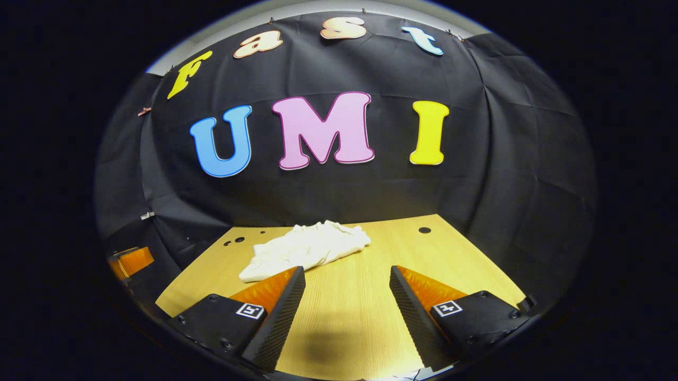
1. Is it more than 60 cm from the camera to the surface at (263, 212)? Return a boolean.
True
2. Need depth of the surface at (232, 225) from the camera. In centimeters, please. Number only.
77.2
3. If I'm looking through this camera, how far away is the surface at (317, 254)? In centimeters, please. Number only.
55.2
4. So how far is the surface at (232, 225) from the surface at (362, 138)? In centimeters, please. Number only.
80.0
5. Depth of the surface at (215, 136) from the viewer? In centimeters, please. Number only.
51.5
